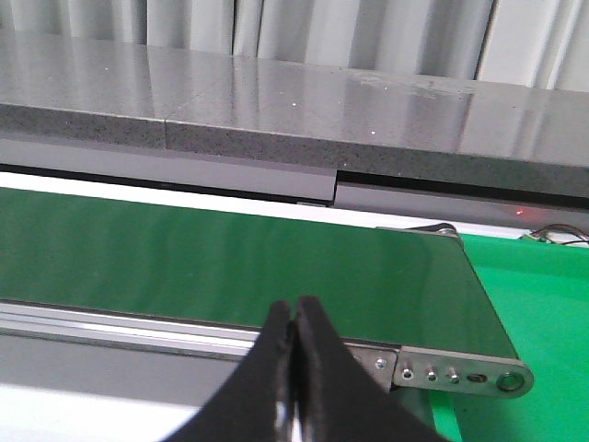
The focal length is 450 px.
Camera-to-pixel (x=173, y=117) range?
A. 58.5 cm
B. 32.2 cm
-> A. 58.5 cm
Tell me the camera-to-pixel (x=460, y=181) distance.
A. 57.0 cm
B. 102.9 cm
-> A. 57.0 cm
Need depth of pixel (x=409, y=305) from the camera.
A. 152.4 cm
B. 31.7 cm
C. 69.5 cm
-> B. 31.7 cm
